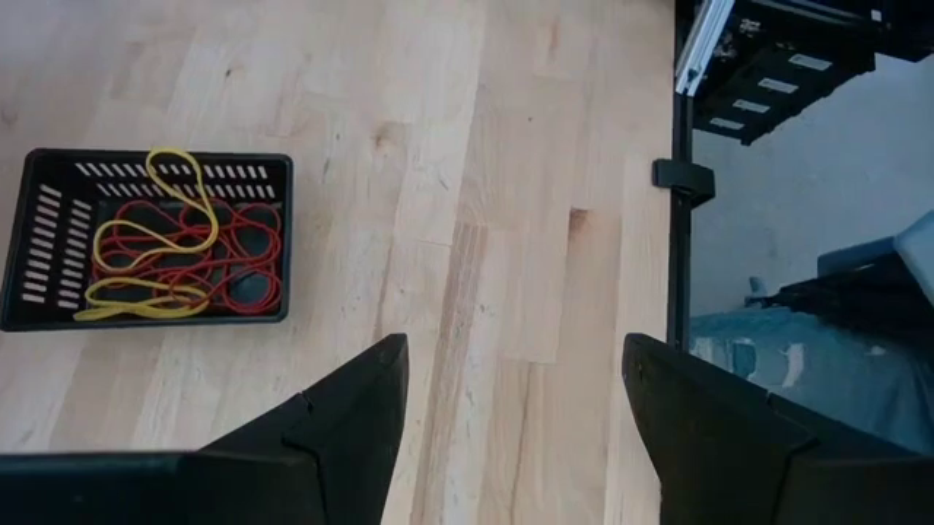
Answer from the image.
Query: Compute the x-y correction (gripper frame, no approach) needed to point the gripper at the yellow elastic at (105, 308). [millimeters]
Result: left by 251 mm, down by 75 mm
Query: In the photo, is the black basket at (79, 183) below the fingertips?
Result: no
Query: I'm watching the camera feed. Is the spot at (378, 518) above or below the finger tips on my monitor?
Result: below
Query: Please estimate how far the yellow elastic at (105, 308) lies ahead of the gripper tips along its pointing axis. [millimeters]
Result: ~182 mm
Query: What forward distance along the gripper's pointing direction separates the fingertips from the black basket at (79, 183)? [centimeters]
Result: ~21.1 cm
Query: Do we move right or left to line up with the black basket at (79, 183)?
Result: left
